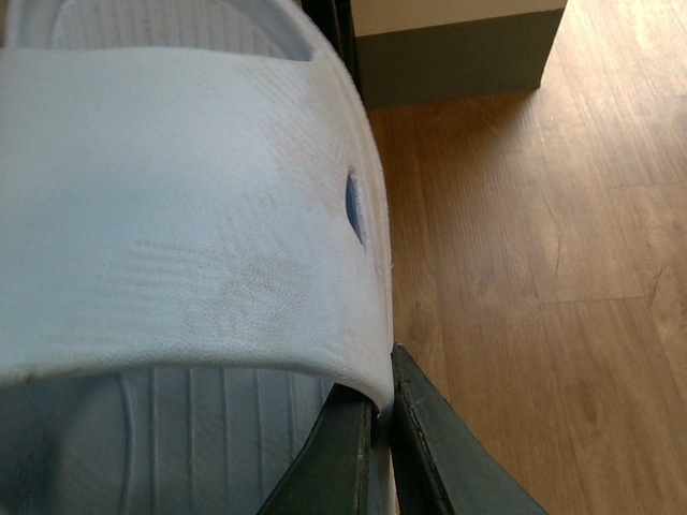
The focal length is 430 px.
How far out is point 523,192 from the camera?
1.905ft

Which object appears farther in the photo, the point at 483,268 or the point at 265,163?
the point at 483,268

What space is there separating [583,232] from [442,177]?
7.72 inches

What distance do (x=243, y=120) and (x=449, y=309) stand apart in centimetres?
47.2

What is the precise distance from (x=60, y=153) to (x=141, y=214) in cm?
2.2

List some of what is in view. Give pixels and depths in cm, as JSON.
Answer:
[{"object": "held slide", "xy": [181, 192], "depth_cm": 7.0}]

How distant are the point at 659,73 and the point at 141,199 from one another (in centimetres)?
82.8

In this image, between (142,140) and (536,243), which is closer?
(142,140)

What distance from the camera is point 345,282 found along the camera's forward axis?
7.9 centimetres

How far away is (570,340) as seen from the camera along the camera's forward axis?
491 millimetres

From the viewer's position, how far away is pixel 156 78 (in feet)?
0.269

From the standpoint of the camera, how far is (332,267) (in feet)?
0.254

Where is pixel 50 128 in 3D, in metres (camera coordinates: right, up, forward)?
(-0.053, 0.025, 0.077)

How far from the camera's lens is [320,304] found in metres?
0.073

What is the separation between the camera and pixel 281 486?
6.0 centimetres

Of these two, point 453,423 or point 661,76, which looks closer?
point 453,423

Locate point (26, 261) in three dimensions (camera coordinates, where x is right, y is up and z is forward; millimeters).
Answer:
(-48, 0, 64)

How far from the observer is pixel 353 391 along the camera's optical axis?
0.247 feet
